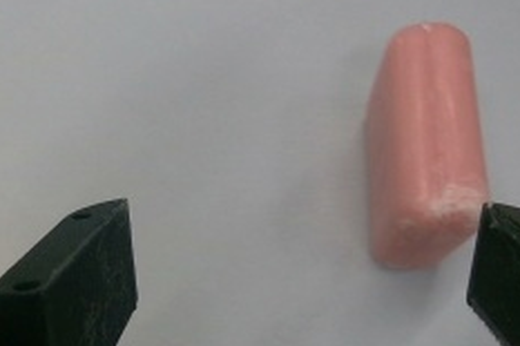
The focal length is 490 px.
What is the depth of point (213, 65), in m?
0.229
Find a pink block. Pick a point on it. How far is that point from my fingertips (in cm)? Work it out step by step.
Where the fingertips would meet: at (293, 222), depth ≈ 10.8 cm
Pink block: at (422, 143), depth ≈ 15.6 cm
Forward = object depth − fingertip depth = 15.6 − 10.8 = 4.8 cm
Right of the fingertips ≈ 4.4 cm
Down from the fingertips ≈ -2.8 cm
Total distance = √(forward² + right² + down²) = √(4.8² + 4.4² + (-2.8)²) = 7.1 cm
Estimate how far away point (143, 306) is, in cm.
19.2
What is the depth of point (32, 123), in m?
0.220
